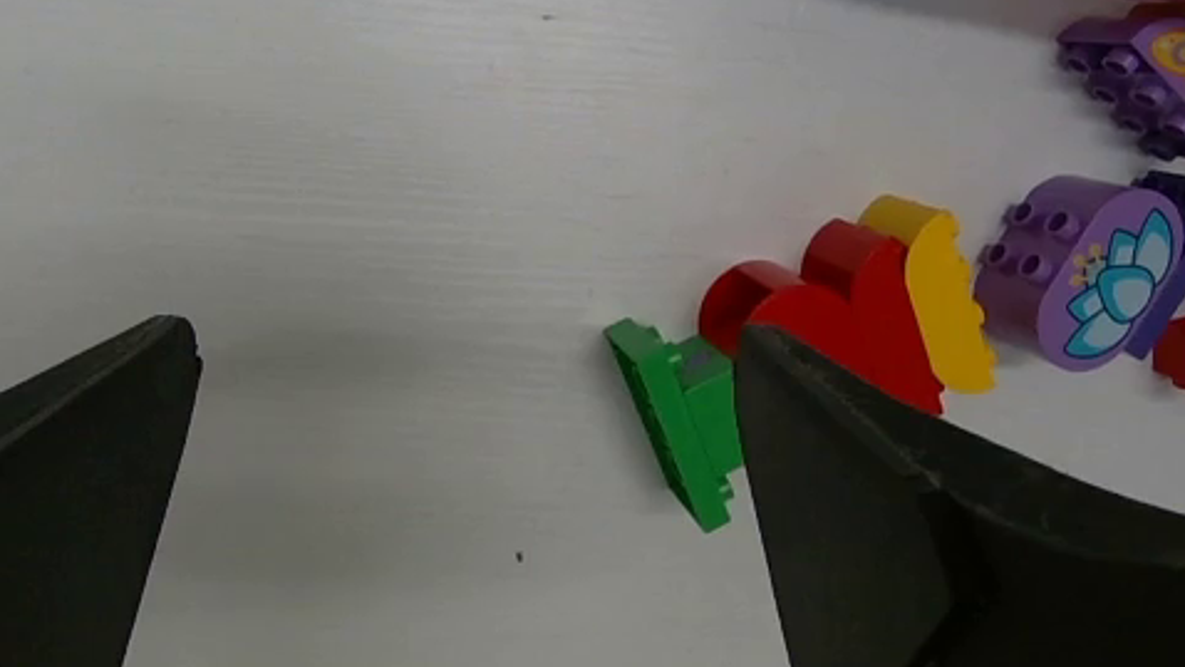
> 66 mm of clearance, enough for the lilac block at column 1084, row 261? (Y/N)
Y
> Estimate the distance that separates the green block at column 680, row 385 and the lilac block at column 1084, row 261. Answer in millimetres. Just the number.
138
